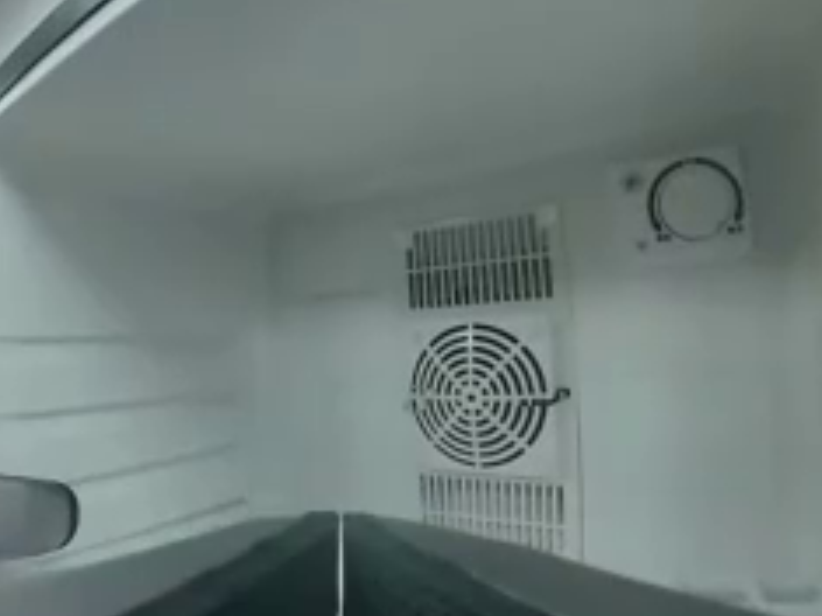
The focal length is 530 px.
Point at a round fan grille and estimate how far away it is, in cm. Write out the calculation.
Position in the image: (484, 393)
Edge pixels: (416, 359), (540, 430)
Span in the image = √((540 − 416)² + (430 − 359)²) = 143 px
True span ≈ 7.9 cm
Depth = focal length × true span ÷ span in the image = 530 × 7.9 ÷ 143 = 29.3 cm
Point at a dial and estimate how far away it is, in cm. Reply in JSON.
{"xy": [690, 201], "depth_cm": 23.0}
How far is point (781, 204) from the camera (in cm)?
20.2
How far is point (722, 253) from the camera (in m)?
0.220
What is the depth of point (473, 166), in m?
0.292
